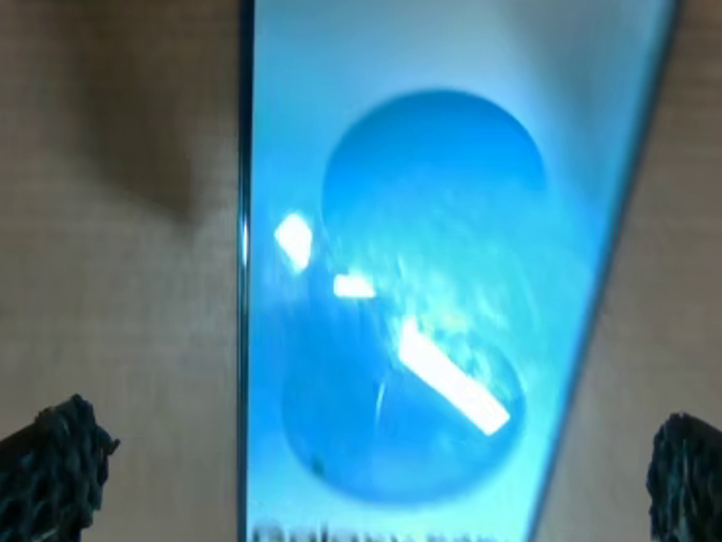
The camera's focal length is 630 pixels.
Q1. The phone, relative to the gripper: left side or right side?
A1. right

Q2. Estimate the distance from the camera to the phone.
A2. approximately 11.2 centimetres

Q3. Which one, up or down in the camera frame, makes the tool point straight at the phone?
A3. up

